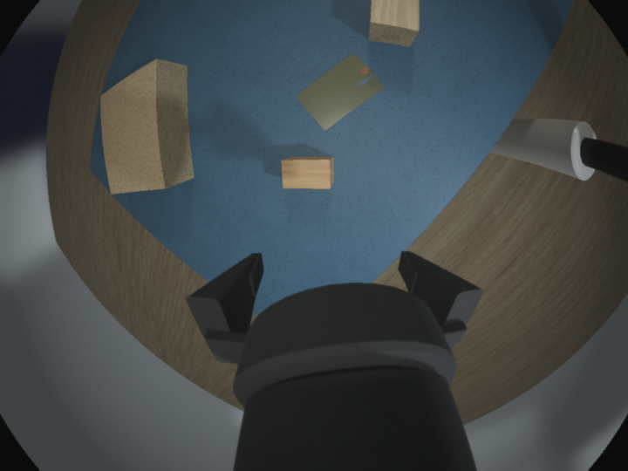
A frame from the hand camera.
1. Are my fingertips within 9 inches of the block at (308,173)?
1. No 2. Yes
2
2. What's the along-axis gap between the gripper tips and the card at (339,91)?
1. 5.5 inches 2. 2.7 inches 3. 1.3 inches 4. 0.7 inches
1
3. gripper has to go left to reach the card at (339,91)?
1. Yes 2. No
2
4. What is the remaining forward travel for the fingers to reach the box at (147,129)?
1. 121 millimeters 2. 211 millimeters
1
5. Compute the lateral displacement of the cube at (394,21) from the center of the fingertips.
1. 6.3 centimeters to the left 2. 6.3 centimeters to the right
2
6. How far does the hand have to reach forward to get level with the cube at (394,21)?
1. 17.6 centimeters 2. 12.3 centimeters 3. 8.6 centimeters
3
